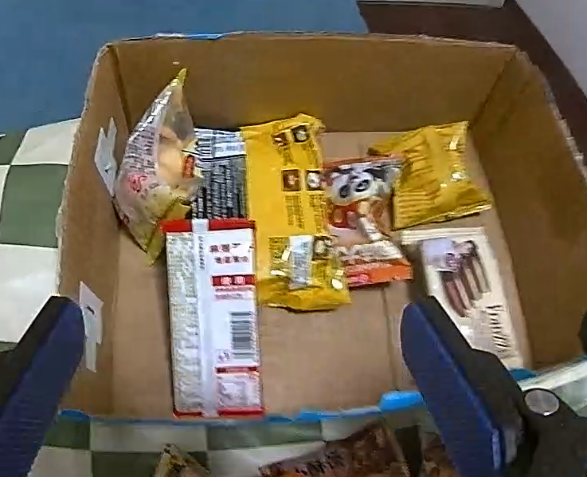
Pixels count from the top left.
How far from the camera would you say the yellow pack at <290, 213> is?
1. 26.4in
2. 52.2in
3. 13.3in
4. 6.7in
3

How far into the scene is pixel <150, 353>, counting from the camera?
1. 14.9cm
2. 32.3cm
2

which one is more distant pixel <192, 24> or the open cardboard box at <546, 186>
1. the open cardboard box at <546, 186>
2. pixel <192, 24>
2

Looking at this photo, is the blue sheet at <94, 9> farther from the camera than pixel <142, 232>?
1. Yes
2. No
1

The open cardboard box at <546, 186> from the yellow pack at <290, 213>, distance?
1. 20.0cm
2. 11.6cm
1

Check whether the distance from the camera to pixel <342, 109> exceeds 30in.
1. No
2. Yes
1

